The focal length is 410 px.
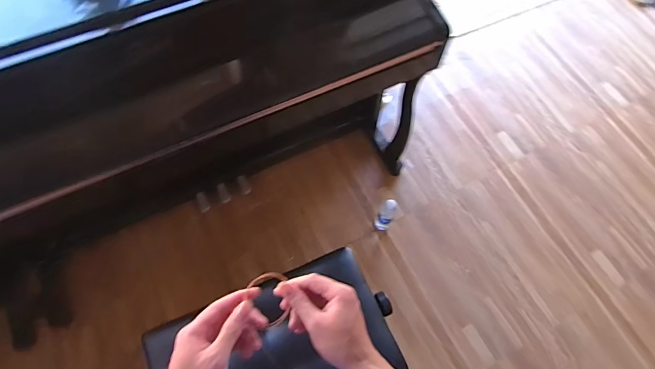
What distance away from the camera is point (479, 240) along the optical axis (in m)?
1.652

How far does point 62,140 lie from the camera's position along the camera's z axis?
3.772ft

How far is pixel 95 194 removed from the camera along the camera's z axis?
1452 millimetres

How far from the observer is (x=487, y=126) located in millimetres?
1830

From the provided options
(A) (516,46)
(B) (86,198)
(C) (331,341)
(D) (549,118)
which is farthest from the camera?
(A) (516,46)

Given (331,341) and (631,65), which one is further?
(631,65)

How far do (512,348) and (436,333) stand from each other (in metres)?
0.273

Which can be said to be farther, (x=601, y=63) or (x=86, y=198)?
(x=601, y=63)

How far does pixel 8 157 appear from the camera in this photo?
3.527ft

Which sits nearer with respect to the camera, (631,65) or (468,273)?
(468,273)

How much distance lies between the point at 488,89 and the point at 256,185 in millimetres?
1196

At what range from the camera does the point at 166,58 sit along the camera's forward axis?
1.187m

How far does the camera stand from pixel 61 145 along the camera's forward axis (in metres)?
1.162

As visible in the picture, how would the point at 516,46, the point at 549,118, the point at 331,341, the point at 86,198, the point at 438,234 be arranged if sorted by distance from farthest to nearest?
the point at 516,46 > the point at 549,118 > the point at 438,234 > the point at 86,198 > the point at 331,341

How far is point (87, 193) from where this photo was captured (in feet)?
4.716

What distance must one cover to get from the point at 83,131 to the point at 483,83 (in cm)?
170.3

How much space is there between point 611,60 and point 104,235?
7.963 feet

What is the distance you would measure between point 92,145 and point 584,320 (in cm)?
178.1

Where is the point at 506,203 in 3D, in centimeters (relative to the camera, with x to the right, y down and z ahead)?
(74.6, 7.8, 170.4)

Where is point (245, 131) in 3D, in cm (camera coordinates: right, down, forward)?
(-31.8, -20.7, 158.8)

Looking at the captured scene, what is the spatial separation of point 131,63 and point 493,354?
150.9cm

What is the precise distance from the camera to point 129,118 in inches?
48.66

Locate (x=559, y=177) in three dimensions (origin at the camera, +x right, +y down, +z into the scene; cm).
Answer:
(99.7, -2.9, 175.6)
